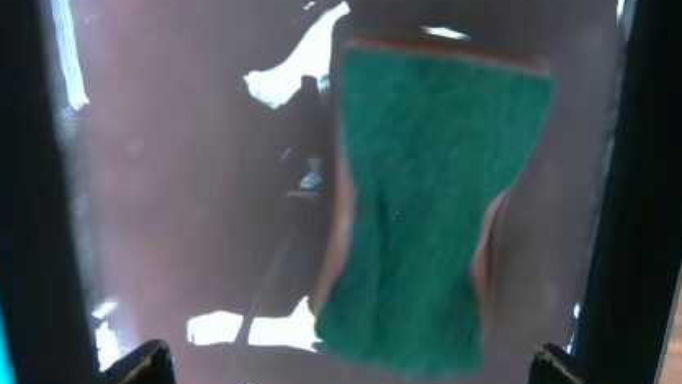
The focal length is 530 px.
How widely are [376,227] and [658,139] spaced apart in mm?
79

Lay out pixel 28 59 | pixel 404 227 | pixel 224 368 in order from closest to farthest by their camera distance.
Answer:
pixel 404 227
pixel 28 59
pixel 224 368

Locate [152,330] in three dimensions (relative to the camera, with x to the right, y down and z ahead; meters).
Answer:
(-0.069, 0.051, 0.197)

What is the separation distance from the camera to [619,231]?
6.25 inches

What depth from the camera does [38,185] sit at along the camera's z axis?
16.5 centimetres

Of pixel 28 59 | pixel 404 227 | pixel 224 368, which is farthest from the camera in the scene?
pixel 224 368

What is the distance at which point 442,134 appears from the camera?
0.423 ft

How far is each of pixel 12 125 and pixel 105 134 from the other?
2.7 cm

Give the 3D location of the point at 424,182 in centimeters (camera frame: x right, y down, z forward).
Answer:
(2.1, -0.3, 13.3)

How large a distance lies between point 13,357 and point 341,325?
0.101 meters

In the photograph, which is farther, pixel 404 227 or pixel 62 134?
pixel 62 134

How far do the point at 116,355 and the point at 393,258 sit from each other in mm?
124

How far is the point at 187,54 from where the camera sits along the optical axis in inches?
6.39

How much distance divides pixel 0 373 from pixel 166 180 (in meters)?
0.113

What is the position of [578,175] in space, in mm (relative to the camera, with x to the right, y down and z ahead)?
(74, -5, 163)

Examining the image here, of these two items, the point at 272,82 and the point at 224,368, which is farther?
the point at 224,368

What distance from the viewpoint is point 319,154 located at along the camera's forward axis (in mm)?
169

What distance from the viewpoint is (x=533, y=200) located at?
6.58 inches

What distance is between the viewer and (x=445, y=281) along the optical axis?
0.140m

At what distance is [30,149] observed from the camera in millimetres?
161

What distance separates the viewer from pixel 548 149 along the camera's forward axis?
161 millimetres

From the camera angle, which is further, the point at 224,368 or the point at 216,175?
the point at 224,368

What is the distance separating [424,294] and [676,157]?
2.87 inches
